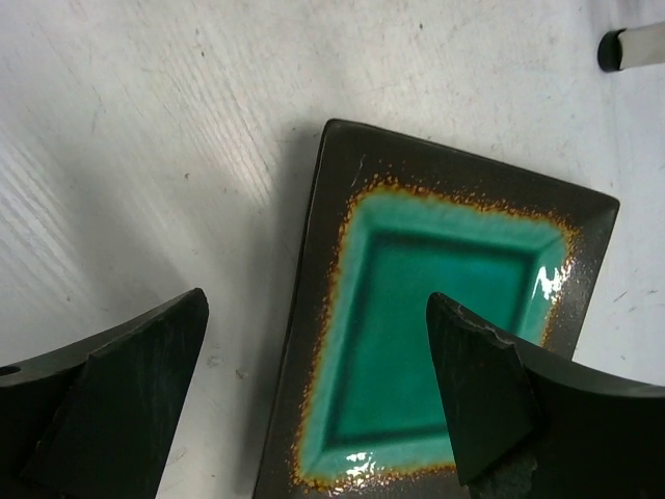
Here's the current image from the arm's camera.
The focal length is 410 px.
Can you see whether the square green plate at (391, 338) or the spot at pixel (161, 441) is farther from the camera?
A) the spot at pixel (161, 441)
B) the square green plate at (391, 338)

B

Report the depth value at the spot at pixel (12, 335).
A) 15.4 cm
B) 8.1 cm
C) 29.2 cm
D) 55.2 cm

A

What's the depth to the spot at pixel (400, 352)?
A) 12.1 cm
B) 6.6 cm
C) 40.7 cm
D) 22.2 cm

D

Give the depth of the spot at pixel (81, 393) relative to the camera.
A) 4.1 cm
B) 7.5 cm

B

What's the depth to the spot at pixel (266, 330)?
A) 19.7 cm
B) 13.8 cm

A

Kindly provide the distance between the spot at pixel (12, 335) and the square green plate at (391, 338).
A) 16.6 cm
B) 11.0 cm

A

